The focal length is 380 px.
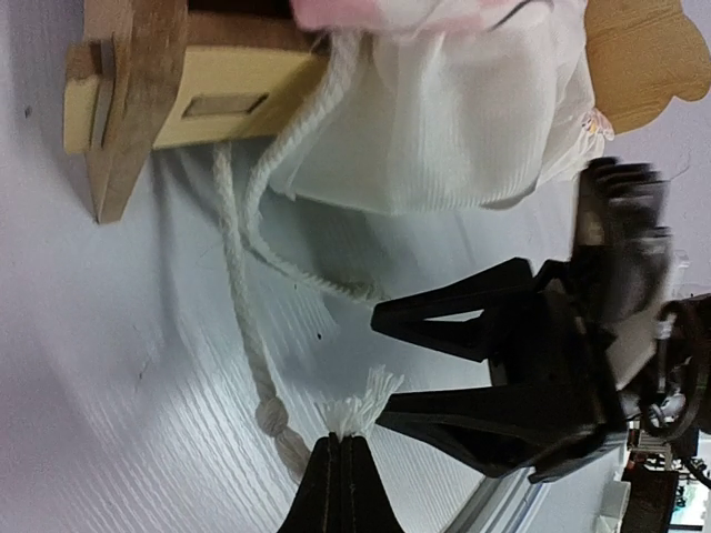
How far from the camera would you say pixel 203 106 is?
8.4 centimetres

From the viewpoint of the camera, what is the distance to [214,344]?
15.3cm

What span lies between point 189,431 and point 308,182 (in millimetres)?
112

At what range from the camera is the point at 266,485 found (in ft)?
0.512

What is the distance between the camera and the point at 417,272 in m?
0.244

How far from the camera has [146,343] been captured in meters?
0.134

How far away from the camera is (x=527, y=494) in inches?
11.77

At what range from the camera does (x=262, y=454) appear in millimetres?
158

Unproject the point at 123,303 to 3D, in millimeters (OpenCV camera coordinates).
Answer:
(-87, 17, 131)

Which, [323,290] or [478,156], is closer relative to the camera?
[478,156]

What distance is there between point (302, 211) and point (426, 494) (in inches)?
8.09

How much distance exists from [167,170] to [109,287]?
0.056 metres

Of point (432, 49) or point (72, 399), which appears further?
point (72, 399)

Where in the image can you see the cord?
(361, 404)

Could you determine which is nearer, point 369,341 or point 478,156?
point 478,156

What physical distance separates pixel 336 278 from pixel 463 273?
124mm

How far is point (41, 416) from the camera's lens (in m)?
0.102

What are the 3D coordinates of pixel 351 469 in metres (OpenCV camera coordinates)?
(0.002, 0.047, 0.076)
